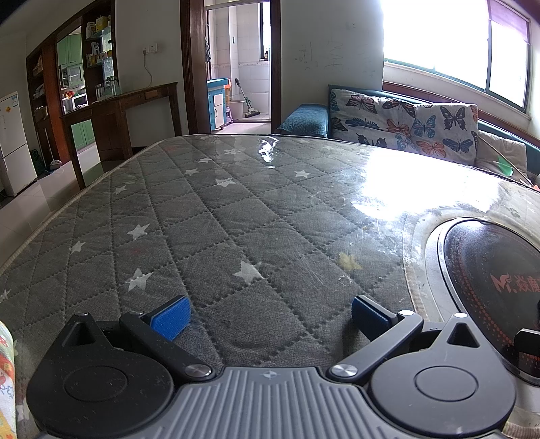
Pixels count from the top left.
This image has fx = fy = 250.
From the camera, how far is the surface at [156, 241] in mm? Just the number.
202
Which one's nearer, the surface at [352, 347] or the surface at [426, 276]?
surface at [352, 347]
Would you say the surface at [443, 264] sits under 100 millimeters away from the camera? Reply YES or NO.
NO
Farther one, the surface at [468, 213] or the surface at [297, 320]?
surface at [468, 213]
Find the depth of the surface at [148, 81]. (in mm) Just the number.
1821
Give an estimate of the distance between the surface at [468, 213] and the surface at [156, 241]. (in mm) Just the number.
357
